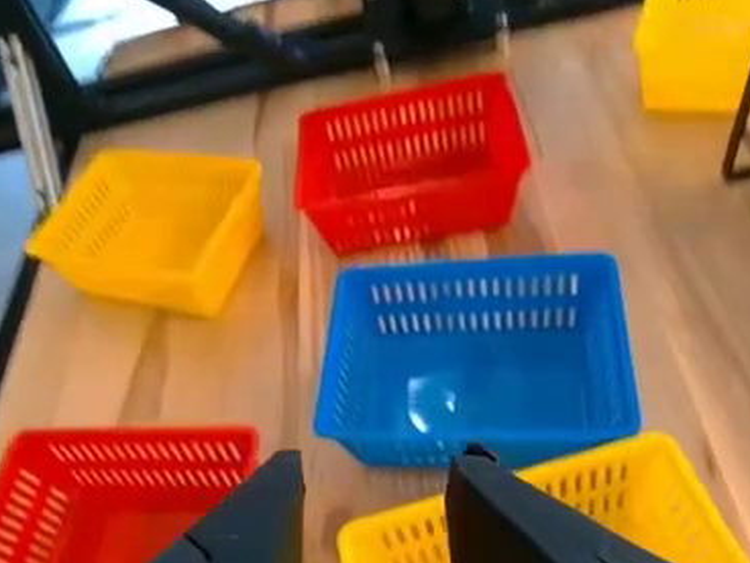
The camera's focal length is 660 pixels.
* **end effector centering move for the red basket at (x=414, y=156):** Right by 6 cm; up by 3 cm
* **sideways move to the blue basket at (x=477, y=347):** Right by 9 cm
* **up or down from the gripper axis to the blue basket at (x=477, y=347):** Down
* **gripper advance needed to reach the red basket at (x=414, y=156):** 44 cm
